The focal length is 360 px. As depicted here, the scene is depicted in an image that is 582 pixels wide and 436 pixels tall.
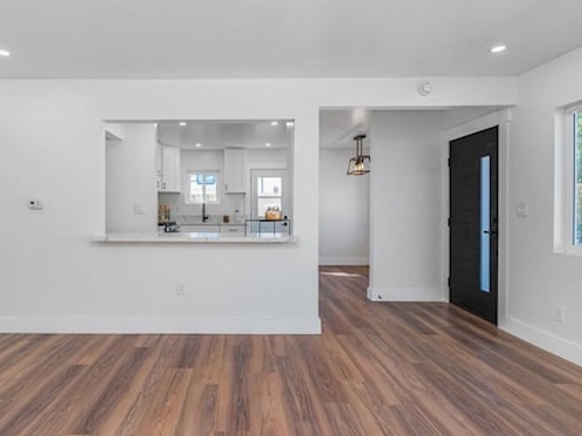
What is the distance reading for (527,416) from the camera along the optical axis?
2.38m

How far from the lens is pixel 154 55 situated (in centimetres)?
279

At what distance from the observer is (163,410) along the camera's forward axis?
2.12 m

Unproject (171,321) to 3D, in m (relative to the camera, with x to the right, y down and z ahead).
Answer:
(-1.19, 1.01, 3.44)

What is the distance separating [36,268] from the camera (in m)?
3.25

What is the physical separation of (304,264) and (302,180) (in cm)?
82

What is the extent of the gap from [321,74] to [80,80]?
2331 millimetres

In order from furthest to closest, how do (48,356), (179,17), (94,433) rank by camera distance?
(48,356), (179,17), (94,433)

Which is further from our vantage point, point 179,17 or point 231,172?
point 231,172

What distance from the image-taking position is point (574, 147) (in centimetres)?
337

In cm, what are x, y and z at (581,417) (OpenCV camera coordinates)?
(166, 116, 241)

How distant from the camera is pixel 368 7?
2279 mm

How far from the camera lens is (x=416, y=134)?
5051 millimetres

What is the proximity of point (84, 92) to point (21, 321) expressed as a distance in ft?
7.62

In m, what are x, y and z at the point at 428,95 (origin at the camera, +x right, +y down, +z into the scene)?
(1.27, -1.17, 3.66)

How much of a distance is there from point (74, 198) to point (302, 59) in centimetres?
248

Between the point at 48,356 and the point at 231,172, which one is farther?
the point at 231,172

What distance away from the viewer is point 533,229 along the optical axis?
3.63 m

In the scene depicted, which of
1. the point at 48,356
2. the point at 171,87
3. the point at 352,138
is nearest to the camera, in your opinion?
the point at 48,356

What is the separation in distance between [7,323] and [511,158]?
518cm

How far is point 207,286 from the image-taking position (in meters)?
3.51

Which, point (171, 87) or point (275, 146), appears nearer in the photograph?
point (171, 87)

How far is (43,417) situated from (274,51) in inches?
116
